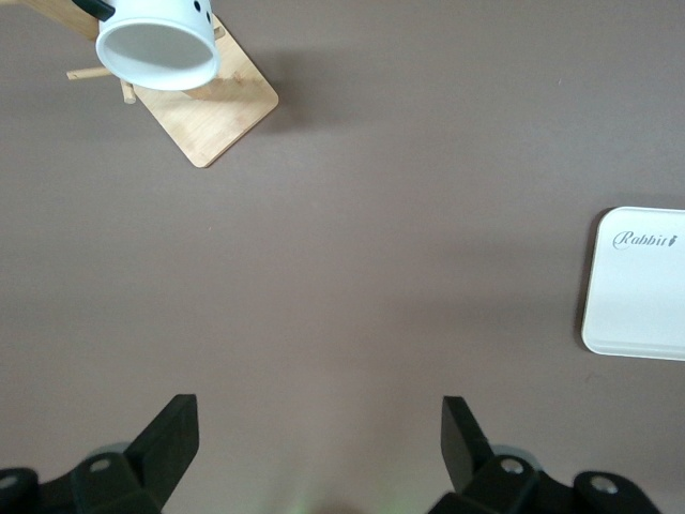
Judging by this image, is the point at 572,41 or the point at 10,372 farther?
the point at 10,372

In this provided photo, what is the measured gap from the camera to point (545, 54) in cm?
56.2

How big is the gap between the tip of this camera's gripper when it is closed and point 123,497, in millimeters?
86

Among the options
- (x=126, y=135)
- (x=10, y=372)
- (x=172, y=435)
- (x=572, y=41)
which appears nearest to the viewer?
(x=172, y=435)

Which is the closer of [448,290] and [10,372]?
[448,290]

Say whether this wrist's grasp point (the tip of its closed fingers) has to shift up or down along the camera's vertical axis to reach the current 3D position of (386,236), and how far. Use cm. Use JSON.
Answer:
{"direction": "up", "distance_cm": 10.0}

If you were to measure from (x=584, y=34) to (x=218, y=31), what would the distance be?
50.1cm

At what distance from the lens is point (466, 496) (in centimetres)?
8.9

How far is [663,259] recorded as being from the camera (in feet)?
1.943

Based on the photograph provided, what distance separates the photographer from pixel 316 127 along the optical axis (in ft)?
1.954

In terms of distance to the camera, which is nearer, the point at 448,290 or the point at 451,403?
the point at 451,403

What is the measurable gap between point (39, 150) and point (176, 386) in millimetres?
420

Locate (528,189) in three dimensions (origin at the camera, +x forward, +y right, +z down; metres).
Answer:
(0.592, 0.261, -0.104)

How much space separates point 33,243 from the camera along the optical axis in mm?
649

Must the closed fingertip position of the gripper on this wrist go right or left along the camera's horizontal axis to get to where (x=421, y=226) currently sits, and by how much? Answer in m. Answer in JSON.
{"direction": "right", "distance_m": 0.121}

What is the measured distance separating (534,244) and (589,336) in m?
0.163

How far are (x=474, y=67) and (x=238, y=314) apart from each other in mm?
498

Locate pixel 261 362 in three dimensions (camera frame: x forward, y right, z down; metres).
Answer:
(0.658, -0.134, 0.160)

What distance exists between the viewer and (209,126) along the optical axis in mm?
596

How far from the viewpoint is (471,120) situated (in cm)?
58.2

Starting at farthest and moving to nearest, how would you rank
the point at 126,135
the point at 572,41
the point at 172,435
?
1. the point at 126,135
2. the point at 572,41
3. the point at 172,435

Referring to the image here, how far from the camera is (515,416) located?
2.121ft

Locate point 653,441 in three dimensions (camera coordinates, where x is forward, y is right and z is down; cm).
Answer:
(64.0, 47.8, 28.0)

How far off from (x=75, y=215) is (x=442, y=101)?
57.9 centimetres

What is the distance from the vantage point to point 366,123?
1.938ft

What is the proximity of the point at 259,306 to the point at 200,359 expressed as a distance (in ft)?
0.436

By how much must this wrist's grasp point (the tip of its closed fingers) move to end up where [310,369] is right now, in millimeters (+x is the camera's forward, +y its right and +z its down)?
(491, -45, 109)
